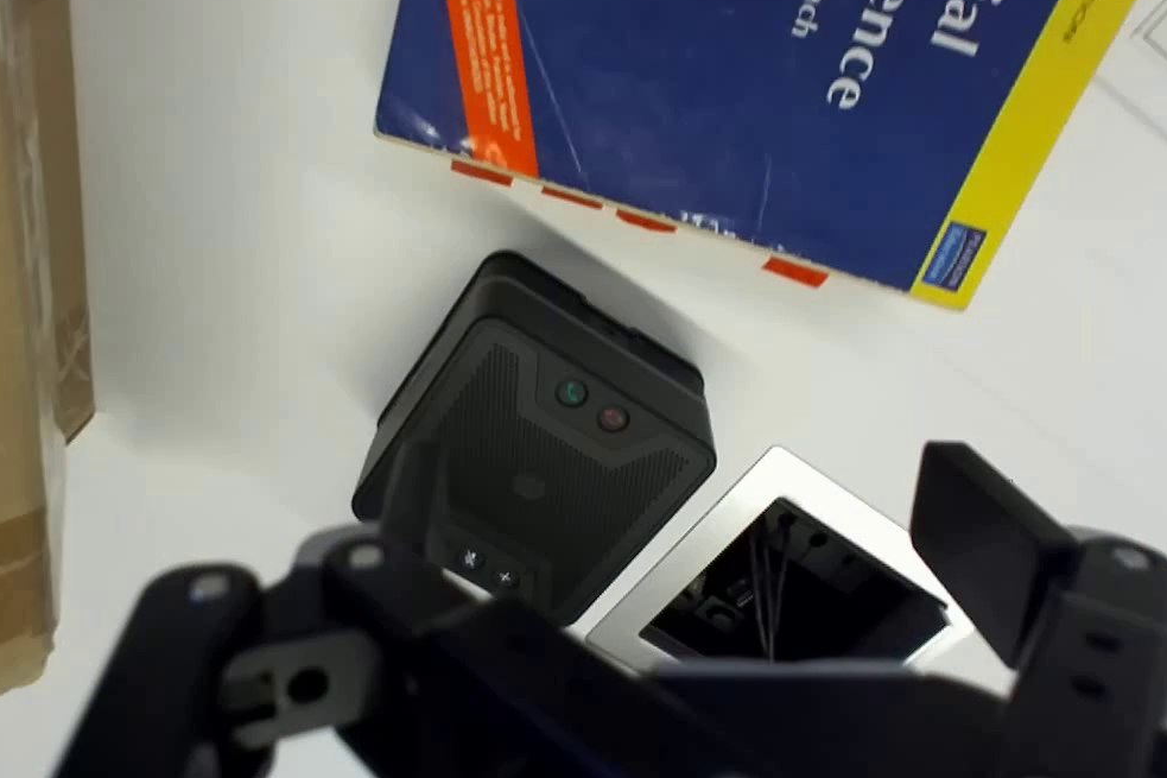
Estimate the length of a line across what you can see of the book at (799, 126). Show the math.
Actual span ≈ 24.7 cm
Edge pixels: (375, 126), (1063, 126)
Span in the image = 1063 - 375 = 688 px
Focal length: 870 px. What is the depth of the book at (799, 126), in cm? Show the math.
Distance from the camera = focal length * actual span / span in the image = 870 * 24.7 / 688 = 31.2 cm
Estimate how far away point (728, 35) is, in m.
0.31
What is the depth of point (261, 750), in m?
0.11
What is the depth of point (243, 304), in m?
0.41
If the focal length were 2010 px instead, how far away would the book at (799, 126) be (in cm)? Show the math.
Distance from the camera = focal length * actual span / span in the image = 2010 * 24.7 / 688 = 72.2 cm
